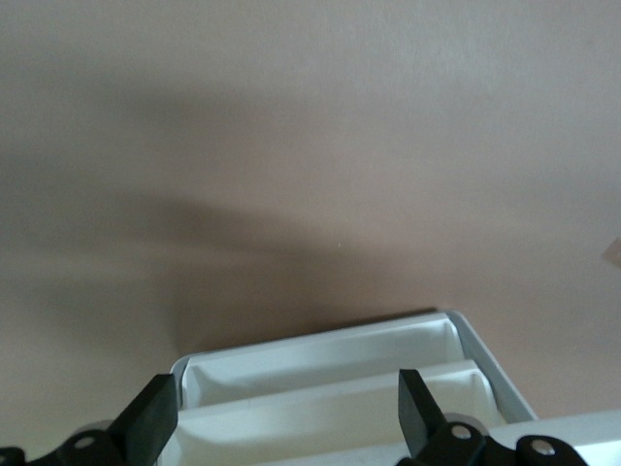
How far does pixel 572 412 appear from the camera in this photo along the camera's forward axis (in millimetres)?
439

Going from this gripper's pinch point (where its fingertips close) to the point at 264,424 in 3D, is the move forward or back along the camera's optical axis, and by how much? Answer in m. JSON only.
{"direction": "forward", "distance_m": 0.137}

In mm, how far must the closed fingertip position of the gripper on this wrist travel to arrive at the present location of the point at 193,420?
181

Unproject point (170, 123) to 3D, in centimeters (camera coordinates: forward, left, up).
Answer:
(28.2, 10.8, 8.5)

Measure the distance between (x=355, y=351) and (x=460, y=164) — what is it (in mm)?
192

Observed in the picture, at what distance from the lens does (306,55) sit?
270 mm

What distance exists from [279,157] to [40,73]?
0.582 feet

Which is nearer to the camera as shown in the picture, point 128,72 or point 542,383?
point 128,72

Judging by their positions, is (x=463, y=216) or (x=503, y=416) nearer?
(x=503, y=416)

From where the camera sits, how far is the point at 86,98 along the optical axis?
0.888 feet

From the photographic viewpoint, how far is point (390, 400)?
0.959 feet

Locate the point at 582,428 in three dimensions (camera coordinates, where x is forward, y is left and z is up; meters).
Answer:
(0.201, -0.145, -0.103)

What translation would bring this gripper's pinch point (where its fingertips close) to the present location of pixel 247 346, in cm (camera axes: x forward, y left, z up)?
(20.4, 5.4, -4.4)

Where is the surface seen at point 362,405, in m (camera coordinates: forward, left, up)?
(0.294, -0.038, -0.132)

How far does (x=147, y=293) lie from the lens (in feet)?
1.118

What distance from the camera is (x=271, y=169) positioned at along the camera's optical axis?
302 millimetres

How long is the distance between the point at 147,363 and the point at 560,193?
419 mm

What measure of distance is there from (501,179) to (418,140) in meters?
0.082

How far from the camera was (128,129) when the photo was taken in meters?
0.281

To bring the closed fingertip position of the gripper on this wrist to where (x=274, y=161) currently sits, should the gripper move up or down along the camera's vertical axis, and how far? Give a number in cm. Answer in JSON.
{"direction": "up", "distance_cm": 12.2}

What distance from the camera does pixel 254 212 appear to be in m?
0.316

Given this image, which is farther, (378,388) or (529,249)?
(529,249)

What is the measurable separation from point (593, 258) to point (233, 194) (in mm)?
341

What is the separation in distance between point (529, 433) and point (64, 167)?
14.23 inches

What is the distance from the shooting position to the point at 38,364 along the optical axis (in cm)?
36.4

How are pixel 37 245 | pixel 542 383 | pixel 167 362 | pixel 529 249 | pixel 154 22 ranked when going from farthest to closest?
1. pixel 542 383
2. pixel 167 362
3. pixel 529 249
4. pixel 37 245
5. pixel 154 22

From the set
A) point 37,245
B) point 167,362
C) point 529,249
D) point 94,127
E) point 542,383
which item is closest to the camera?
point 94,127
